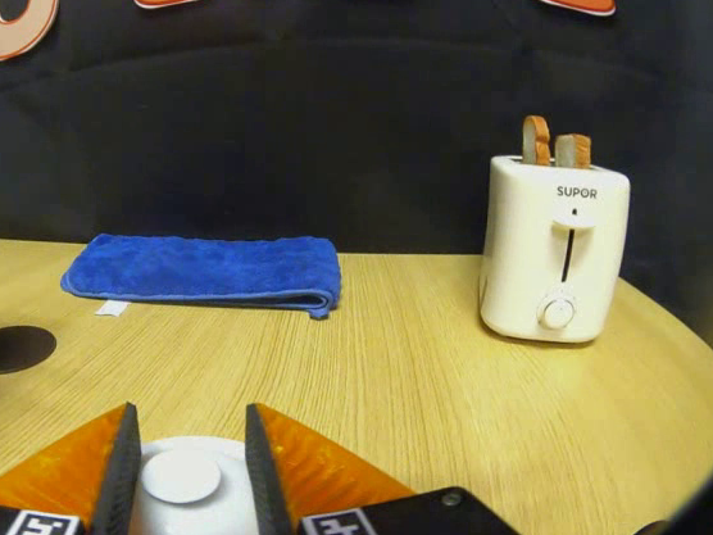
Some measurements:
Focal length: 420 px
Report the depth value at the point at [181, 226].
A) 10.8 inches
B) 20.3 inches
B)
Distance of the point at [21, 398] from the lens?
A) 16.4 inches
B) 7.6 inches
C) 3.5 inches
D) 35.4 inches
B)
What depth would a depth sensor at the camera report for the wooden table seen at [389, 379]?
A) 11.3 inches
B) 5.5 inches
A)
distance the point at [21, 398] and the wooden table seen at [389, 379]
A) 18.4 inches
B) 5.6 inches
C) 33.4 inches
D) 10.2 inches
D)
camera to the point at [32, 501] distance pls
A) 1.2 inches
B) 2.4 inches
B)
